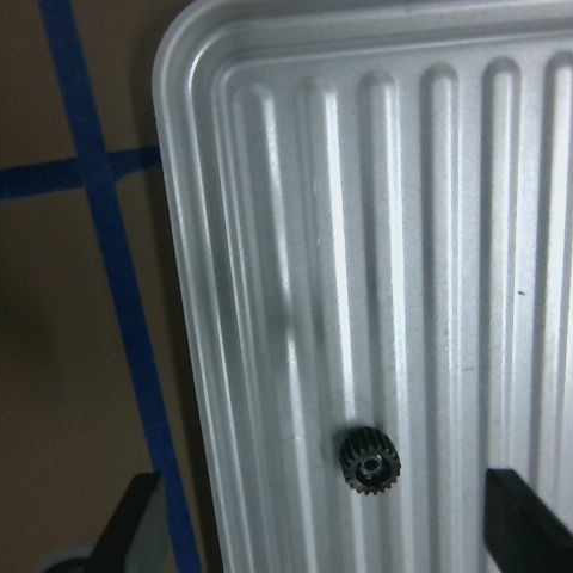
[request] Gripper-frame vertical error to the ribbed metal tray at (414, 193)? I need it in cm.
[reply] It's 8.7 centimetres up.
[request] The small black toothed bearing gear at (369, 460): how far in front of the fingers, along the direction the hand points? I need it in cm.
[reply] It's 4.5 centimetres.
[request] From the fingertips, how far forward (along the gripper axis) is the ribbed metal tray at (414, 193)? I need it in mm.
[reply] Approximately 33 millimetres.
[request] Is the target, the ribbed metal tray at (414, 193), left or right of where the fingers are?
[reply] Right!
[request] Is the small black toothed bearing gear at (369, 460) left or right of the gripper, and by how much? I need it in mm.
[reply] I'd say 21 millimetres to the right.
